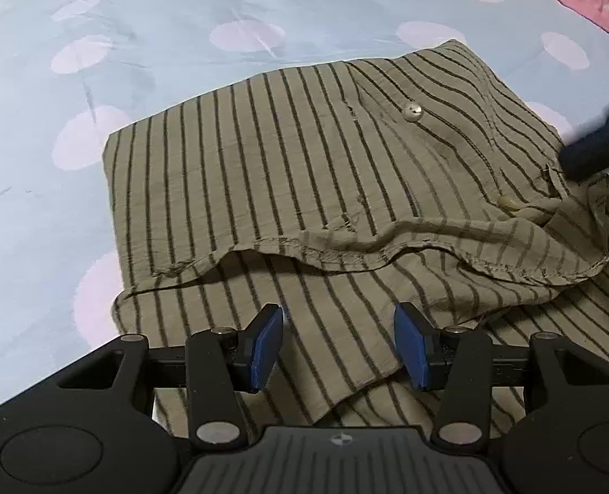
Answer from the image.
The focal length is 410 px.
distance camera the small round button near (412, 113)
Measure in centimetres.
24.3 centimetres
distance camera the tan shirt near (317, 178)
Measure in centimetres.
21.1 centimetres
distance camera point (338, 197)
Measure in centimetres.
20.3 centimetres
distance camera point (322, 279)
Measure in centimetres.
18.0 centimetres
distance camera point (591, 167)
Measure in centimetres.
14.8 centimetres
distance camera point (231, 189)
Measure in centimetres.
21.1 centimetres
